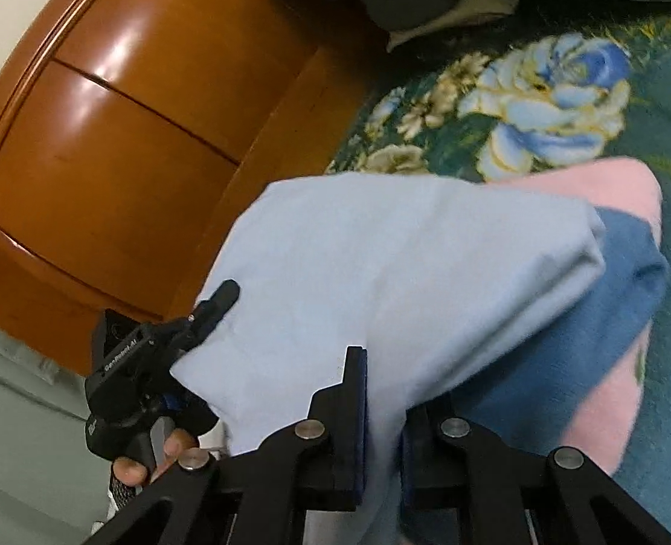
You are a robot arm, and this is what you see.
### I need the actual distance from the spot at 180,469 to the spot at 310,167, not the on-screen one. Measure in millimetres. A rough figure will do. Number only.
550

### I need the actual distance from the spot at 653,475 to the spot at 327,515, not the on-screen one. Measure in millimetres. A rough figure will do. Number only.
159

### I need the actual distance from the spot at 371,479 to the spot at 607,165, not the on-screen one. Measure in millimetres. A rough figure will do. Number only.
190

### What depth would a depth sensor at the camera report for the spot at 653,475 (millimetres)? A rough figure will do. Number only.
110

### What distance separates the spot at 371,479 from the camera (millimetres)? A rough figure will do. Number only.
89

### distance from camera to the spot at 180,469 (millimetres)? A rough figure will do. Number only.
64

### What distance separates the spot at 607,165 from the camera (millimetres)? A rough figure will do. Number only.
155

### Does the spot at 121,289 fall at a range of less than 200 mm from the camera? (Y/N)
N

